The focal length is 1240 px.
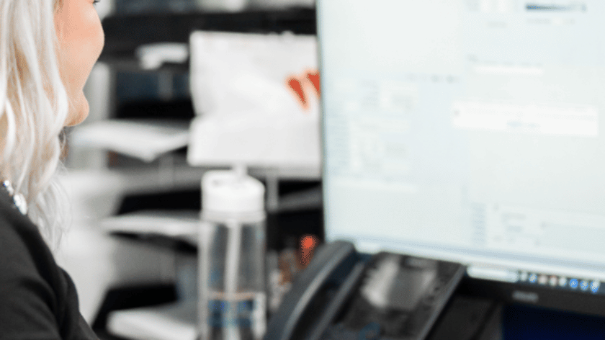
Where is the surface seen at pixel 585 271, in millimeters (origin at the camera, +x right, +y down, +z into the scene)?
(334, 120, 1489)

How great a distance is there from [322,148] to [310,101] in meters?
0.18

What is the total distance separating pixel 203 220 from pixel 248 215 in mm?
76

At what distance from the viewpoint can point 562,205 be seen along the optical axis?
1490 mm

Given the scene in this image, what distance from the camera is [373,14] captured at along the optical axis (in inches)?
63.2

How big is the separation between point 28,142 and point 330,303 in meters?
0.69

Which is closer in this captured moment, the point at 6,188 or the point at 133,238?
the point at 6,188

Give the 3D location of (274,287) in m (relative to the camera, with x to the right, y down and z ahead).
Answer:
(-0.04, 0.17, 1.78)

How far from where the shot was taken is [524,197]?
1515 millimetres

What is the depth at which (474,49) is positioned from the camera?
1525 mm

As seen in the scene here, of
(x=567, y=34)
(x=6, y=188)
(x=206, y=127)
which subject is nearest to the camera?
(x=6, y=188)

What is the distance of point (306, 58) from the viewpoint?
186cm

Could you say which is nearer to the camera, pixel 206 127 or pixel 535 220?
pixel 535 220

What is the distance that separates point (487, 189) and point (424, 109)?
0.13 metres

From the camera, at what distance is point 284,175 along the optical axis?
1.87 meters

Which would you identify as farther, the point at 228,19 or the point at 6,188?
the point at 228,19

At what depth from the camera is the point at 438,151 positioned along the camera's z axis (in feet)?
5.15

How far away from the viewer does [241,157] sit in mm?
1802

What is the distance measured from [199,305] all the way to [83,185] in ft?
1.28

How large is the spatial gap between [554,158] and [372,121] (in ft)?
0.83

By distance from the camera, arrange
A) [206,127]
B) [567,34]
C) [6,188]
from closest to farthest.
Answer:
[6,188] → [567,34] → [206,127]

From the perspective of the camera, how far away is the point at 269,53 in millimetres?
1849

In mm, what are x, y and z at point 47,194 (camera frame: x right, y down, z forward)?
(-245, 23, 1182)
